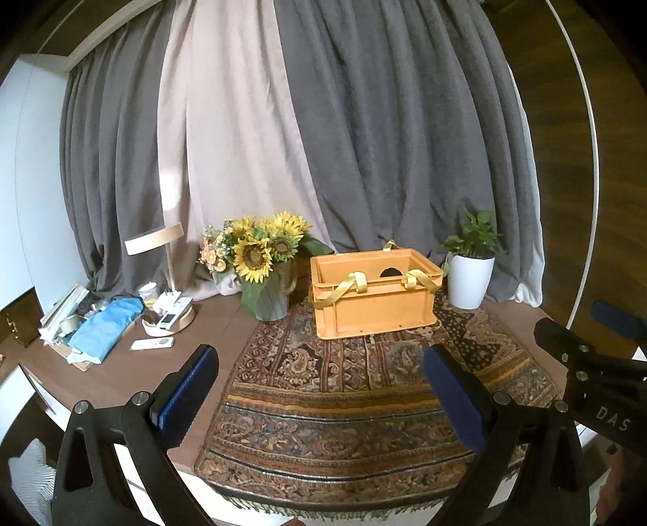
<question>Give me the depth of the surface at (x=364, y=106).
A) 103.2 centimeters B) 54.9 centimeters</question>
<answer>B) 54.9 centimeters</answer>
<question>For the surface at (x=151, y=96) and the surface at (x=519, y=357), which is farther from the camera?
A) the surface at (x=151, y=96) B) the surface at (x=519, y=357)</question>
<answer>A) the surface at (x=151, y=96)</answer>
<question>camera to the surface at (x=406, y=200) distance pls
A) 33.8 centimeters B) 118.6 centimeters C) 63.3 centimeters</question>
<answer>C) 63.3 centimeters</answer>
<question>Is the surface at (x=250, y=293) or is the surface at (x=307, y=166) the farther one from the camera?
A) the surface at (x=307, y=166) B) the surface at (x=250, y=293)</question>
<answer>A) the surface at (x=307, y=166)</answer>
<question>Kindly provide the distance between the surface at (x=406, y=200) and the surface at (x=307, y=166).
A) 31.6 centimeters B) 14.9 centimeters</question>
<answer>A) 31.6 centimeters</answer>
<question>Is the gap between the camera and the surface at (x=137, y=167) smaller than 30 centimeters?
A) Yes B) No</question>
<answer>B) No</answer>
